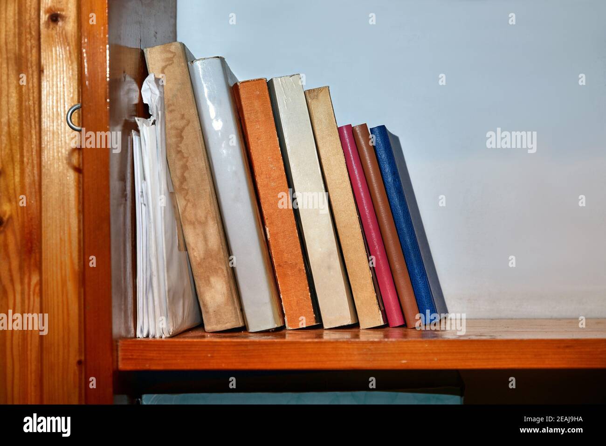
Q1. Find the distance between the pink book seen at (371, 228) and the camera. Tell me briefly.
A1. It's roughly 21.6 inches from the lens.

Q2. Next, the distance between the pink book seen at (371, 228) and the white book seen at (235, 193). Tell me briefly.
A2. Straight line: 4.6 inches.

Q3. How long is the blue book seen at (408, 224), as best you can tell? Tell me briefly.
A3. Estimated 6.8 inches.

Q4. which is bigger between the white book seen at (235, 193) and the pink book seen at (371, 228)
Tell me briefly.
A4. Going with the white book.

